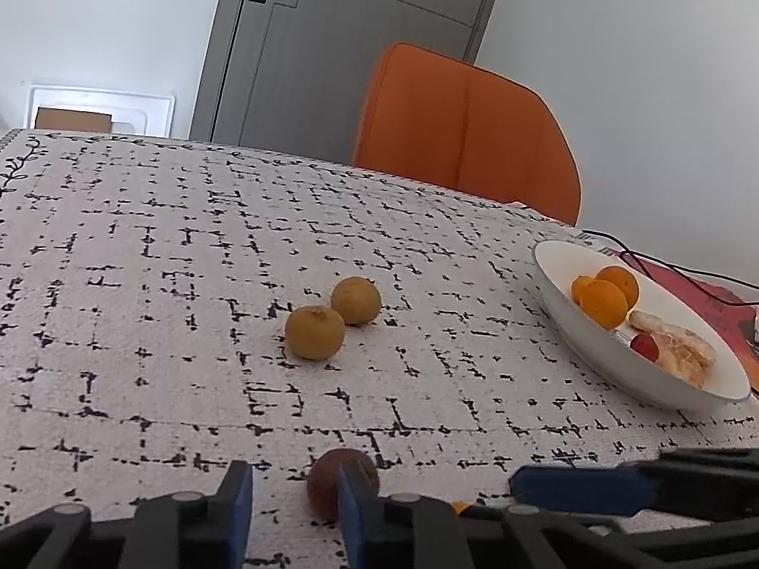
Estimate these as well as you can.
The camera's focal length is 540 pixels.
Determine whether the small round brownish-orange fruit at (312, 331) is narrower than 2 inches. Write 1 for yes and 0 for no. 1
Along the viewing direction, how far away is the patterned cloth at (62, 321) in inches? I'd estimate 9.0 inches.
Which lies at the greater depth: the brown fruit at (321, 482) or the small round brownish-orange fruit at (312, 331)? My answer is the small round brownish-orange fruit.
Find the distance between the orange at (600, 301) and the camera. Report lengths in inches. It's roughly 14.2 inches from the lens.
